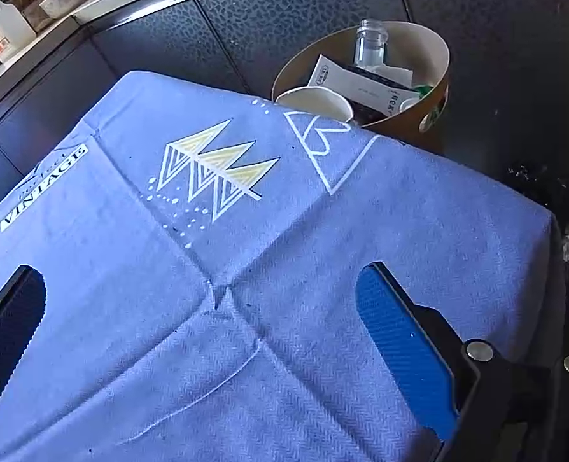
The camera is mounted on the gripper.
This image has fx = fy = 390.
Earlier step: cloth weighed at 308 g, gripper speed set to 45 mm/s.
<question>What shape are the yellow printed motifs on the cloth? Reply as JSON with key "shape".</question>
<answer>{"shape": "triangle"}</answer>
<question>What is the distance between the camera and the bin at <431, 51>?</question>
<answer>around 413 millimeters</answer>
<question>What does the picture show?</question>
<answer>A creased blue cloth with printed designs lies between two gripper fingers, with a round bin of discarded items behind it.</answer>
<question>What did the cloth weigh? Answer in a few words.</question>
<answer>It weighed 308 g</answer>
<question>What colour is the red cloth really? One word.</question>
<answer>Blue</answer>
